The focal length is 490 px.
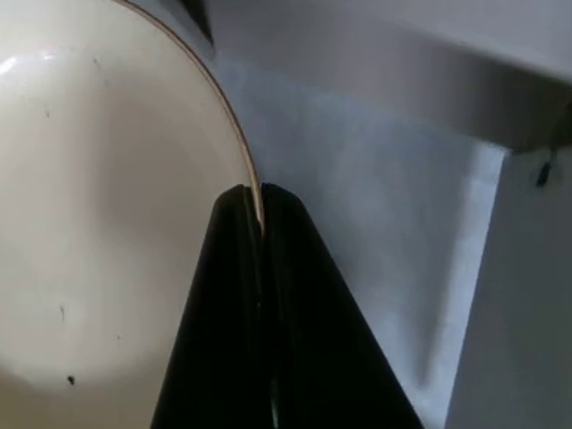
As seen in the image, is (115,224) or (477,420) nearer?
(115,224)

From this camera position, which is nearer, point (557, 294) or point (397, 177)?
point (557, 294)

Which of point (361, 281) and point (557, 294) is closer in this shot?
point (557, 294)

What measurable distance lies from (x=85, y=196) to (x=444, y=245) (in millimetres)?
669

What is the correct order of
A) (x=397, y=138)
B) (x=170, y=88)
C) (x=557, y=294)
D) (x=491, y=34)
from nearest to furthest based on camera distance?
1. (x=170, y=88)
2. (x=491, y=34)
3. (x=557, y=294)
4. (x=397, y=138)

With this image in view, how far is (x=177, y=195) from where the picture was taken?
156 millimetres

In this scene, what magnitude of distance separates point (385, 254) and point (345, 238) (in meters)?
0.064

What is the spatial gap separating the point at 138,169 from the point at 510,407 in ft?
1.648

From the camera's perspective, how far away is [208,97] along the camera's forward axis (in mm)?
138

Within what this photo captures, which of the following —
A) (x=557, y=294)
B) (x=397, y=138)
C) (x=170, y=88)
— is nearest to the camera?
(x=170, y=88)

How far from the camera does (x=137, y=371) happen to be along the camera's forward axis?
0.521ft

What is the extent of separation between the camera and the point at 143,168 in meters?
0.159

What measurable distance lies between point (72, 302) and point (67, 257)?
1.6 centimetres

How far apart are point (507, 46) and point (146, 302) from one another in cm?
30.6

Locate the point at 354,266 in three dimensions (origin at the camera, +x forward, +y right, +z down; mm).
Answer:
(769, 102, 79)

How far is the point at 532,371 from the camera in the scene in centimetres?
49.8

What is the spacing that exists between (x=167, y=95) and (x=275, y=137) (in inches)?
23.95

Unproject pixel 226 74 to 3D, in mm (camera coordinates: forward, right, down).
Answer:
(740, -92, -214)

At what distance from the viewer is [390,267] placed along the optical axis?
0.768 metres

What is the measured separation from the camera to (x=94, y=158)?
0.534ft

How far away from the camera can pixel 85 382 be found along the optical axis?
163mm

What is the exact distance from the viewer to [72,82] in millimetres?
158

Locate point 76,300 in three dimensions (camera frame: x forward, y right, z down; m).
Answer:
(0.167, -0.075, 0.031)
